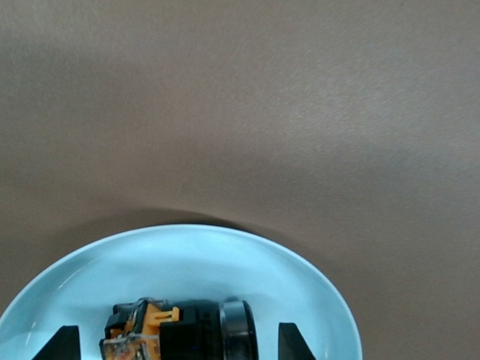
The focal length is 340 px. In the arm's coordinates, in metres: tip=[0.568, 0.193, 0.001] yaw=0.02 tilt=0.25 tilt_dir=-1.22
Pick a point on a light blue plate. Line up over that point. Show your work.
Light blue plate: at (183, 256)
Spot straight below the gripper: (181, 330)
Offset right in the image ≈ 0.003 m
Offset up in the image ≈ 0.037 m
Image right, in the arm's axes = (cos(yaw), sin(yaw)) = (cos(0.02), sin(0.02)) = (1.000, 0.020)
Image up, in the arm's axes = (-sin(yaw), cos(yaw)) = (-0.020, 1.000)
Move = offset right × image right + offset up × image up = 0.003 × (1.000, 0.020) + 0.037 × (-0.020, 1.000) = (0.002, 0.037) m
Goal = tip + move = (0.568, 0.193) + (0.002, 0.037) = (0.570, 0.230) m
Length of the move = √(0.002² + 0.037²) = 0.037 m
Lined up before moving (within 0.02 m)? 0.037 ≥ 0.02, so no
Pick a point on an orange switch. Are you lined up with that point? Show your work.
Orange switch: at (174, 351)
Spot straight below the gripper: (181, 330)
Offset right in the image ≈ -0.003 m
Offset up in the image ≈ 0.006 m, ignoring height (the point only appears below the landing spot because of the viewpoint)
Image right, in the arm's axes = (cos(yaw), sin(yaw)) = (cos(0.02), sin(0.02)) = (1.000, 0.020)
Image up, in the arm's axes = (-sin(yaw), cos(yaw)) = (-0.020, 1.000)
Move = offset right × image right + offset up × image up = -0.003 × (1.000, 0.020) + 0.006 × (-0.020, 1.000) = (-0.003, 0.006) m
Goal = tip + move = (0.568, 0.193) + (-0.003, 0.006) = (0.565, 0.199) m
Length of the move = √((-0.003)² + 0.006²) = 0.007 m
Lined up (within 0.02 m)? 0.007 < 0.02, so yes
